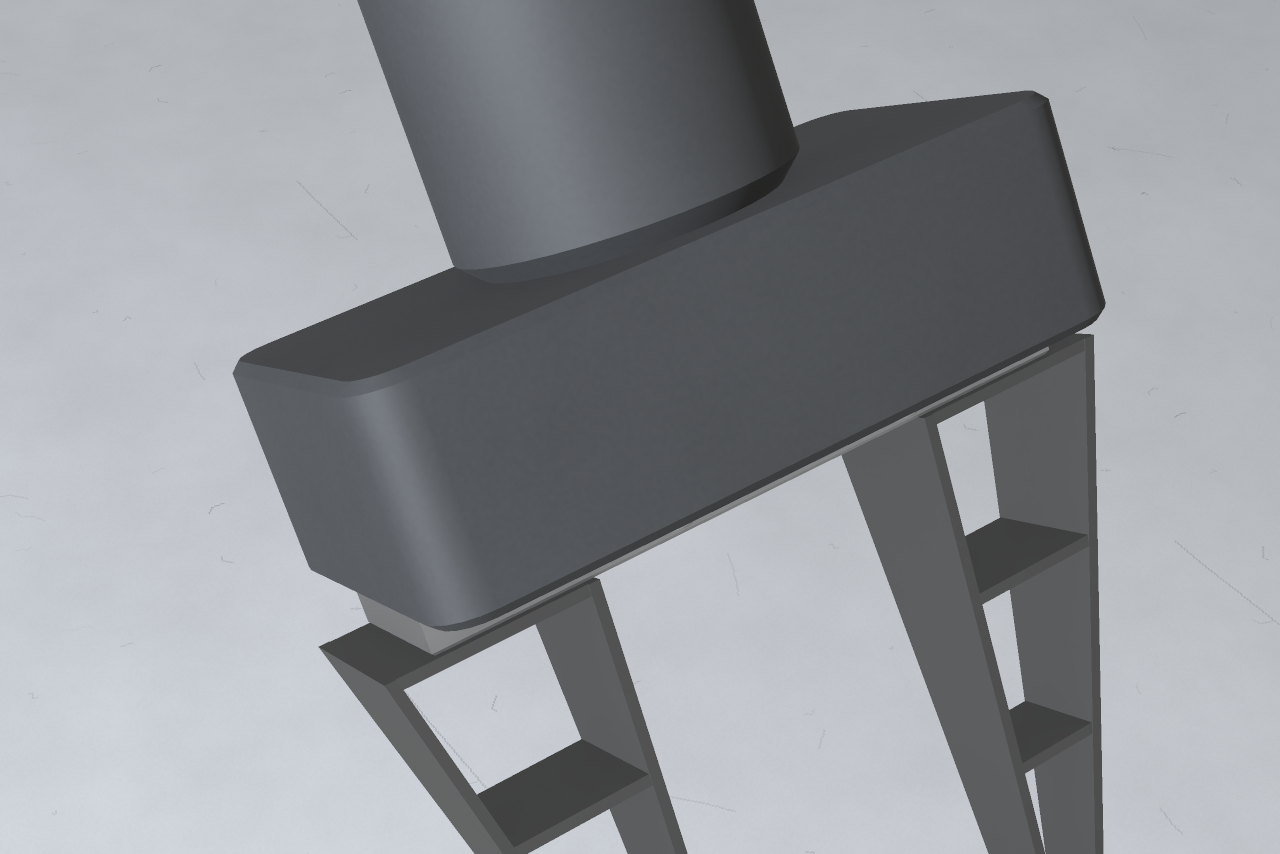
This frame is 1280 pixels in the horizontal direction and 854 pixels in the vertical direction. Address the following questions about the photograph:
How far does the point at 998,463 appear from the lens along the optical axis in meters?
0.299

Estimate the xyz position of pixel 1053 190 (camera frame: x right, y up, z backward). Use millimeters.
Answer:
(52, 30, -253)

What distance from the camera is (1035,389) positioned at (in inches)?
11.34

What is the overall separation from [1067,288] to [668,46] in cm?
6.2

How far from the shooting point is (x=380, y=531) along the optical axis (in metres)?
0.227

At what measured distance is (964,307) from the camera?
24.8cm

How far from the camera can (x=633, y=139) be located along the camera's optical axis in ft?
0.763

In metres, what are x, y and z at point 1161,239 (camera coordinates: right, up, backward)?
(0.191, 0.069, -0.734)

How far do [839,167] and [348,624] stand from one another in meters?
0.384

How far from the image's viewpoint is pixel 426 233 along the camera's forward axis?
0.732 metres

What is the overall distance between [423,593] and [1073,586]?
10.7 cm

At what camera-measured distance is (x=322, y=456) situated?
9.29 inches

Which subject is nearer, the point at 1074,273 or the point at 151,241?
the point at 1074,273

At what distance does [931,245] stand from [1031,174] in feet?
0.057

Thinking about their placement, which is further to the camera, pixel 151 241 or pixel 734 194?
pixel 151 241

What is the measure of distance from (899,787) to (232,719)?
0.192m

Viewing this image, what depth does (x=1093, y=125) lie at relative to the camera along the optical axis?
30.78 inches

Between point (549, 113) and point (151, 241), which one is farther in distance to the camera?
point (151, 241)

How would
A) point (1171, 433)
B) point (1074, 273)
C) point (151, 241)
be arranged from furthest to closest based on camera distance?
point (151, 241) > point (1171, 433) > point (1074, 273)

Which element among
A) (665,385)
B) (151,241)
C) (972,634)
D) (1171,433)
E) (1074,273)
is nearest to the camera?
(665,385)

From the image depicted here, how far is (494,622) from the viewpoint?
24.1 centimetres

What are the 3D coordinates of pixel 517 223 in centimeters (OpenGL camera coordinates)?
(-1.5, 2.4, -23.8)

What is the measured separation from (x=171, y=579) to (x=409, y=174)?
0.682ft
